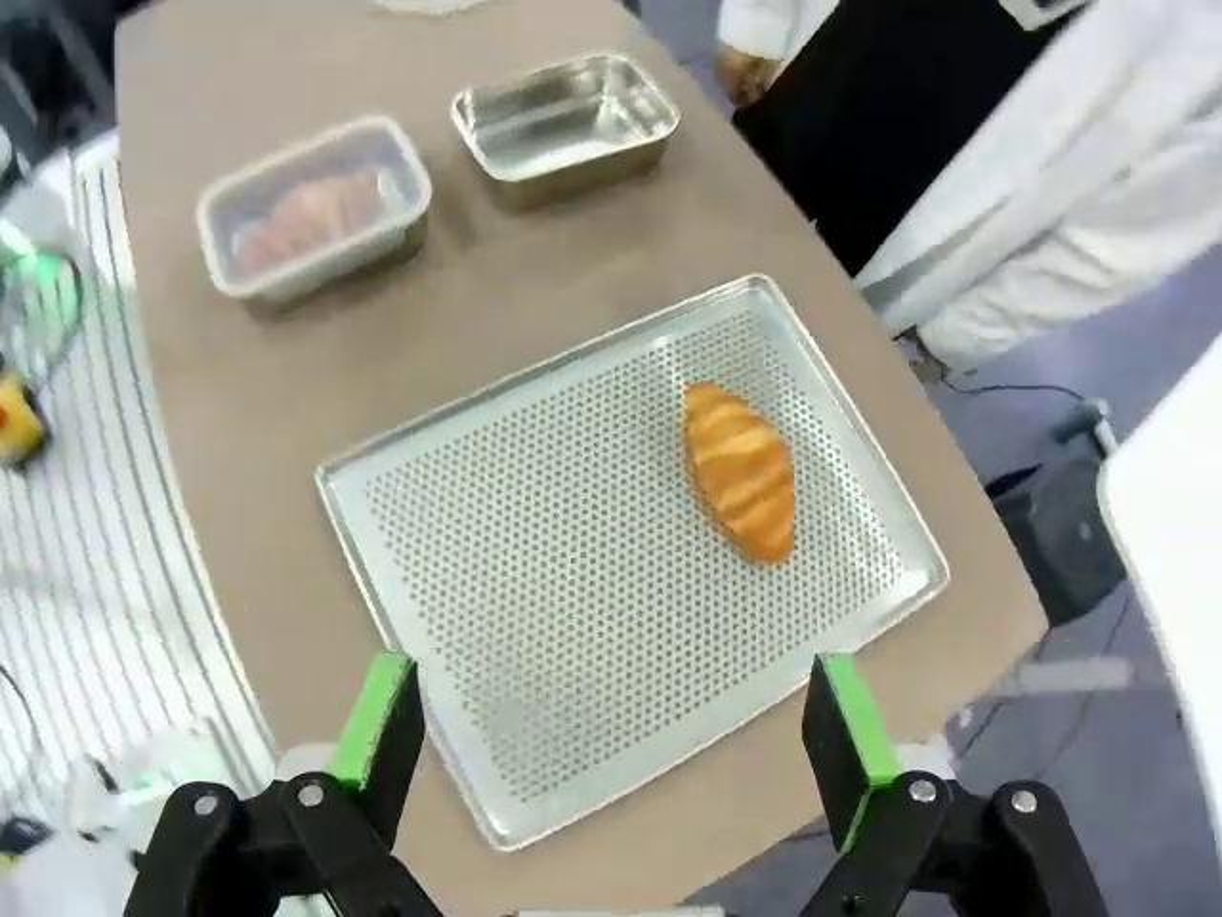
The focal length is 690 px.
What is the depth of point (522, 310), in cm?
55.1
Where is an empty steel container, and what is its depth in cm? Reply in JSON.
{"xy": [568, 119], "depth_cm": 61.6}
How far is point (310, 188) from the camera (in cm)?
52.8
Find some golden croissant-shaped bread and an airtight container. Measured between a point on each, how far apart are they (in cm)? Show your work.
Golden croissant-shaped bread: at (739, 470), depth ≈ 48.2 cm
Airtight container: at (316, 270), depth ≈ 48.9 cm
Difference in the image plane ≈ 35.6 cm
Depth difference = 48.9 - 48.2 = 0.7 cm
Total distance = √(difference in the image plane² + depth difference²) = √(35.6² + 0.7²) = 35.6 cm
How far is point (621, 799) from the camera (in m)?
0.45
